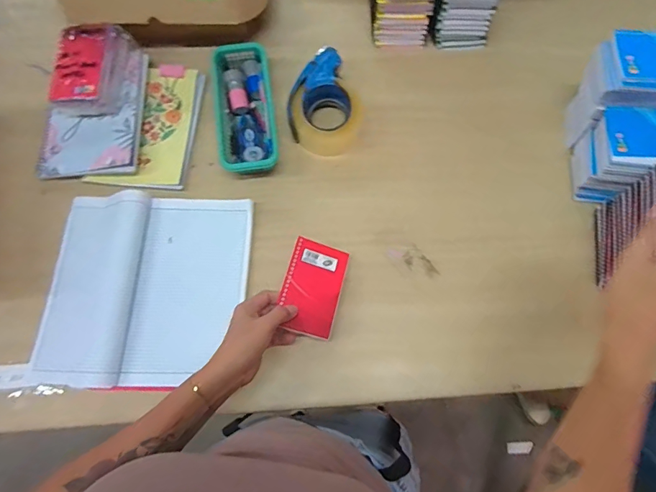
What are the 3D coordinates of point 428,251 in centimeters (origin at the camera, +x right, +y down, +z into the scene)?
(15.7, 0.8, 63.7)

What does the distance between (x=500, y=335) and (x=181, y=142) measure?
58.8 cm

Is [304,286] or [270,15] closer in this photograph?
[304,286]

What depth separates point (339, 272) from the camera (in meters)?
0.608

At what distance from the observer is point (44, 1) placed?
771mm

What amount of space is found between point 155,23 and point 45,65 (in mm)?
238

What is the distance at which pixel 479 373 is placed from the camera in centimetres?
58.3

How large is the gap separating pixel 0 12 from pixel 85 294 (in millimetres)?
560

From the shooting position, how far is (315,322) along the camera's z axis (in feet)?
1.870

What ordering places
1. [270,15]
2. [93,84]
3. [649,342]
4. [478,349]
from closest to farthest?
[649,342]
[478,349]
[93,84]
[270,15]

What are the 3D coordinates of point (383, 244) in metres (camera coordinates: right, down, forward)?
(0.089, -0.003, 0.650)

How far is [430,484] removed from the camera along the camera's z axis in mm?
1333

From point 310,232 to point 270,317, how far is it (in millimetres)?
179

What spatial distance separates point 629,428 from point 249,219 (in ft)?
1.747

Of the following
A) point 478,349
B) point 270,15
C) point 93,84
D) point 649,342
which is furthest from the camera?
point 270,15

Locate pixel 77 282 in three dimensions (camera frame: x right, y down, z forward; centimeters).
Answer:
(-36.0, 5.3, 63.8)

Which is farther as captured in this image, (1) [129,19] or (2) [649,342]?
(1) [129,19]

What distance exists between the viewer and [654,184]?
52.8cm

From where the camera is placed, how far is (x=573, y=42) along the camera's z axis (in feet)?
2.609

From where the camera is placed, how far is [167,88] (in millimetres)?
733

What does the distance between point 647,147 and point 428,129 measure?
326 millimetres

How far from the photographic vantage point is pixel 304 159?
0.693m
